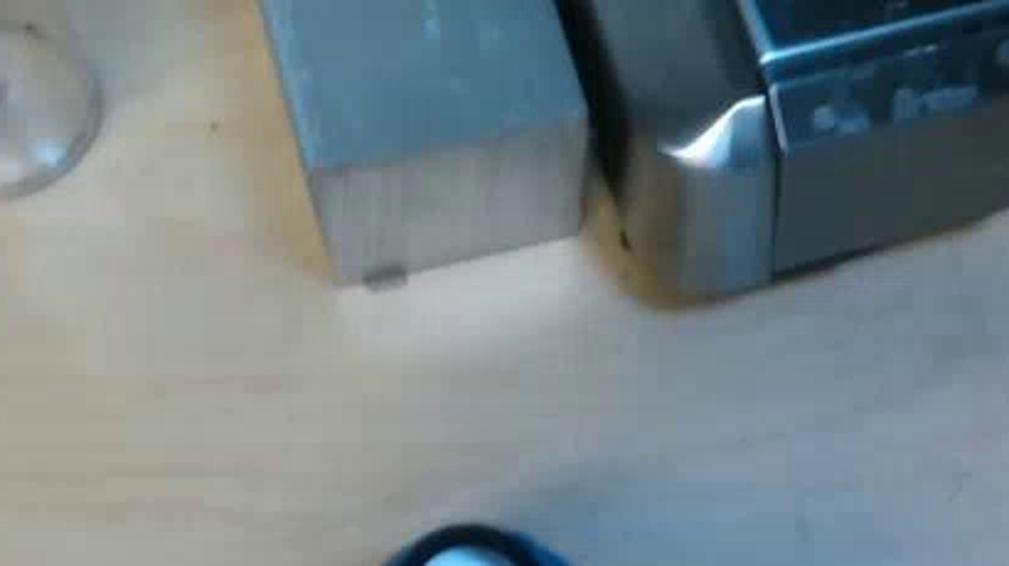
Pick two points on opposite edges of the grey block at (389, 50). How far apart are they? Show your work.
Physical size ≈ 4.9 cm
Edge pixels: (281, 80), (552, 7)
Size in pixels = √((552 − 281)² + (80 − 7)²) = 281 px
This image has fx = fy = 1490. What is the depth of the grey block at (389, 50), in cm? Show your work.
Distance = focal length × physical size / size in pixels = 1490 × 4.9 / 281 = 26.0 cm
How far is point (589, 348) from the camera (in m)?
0.304
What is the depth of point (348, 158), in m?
0.256
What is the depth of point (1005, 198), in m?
0.301
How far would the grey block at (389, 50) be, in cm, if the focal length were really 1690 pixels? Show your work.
Distance = focal length × physical size / size in pixels = 1690 × 4.9 / 281 = 29.5 cm
